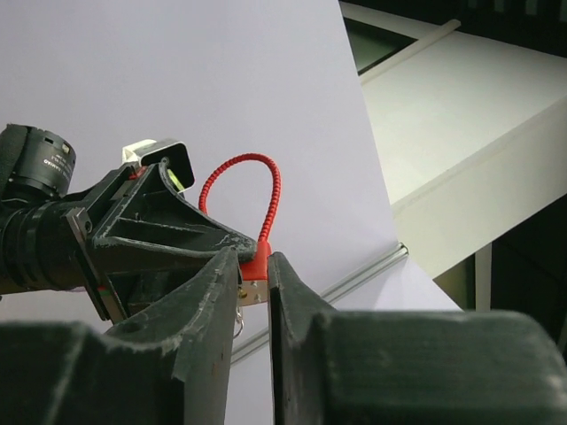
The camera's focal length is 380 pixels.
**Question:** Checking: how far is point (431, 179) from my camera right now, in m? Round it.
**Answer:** 1.33 m

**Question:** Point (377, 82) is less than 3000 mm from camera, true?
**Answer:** yes

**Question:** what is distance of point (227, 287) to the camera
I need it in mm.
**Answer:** 119 mm

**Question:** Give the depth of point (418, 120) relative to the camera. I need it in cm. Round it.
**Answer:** 154 cm

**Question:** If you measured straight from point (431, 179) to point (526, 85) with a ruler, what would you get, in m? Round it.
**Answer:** 0.57 m

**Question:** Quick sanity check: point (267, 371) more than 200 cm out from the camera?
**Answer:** no

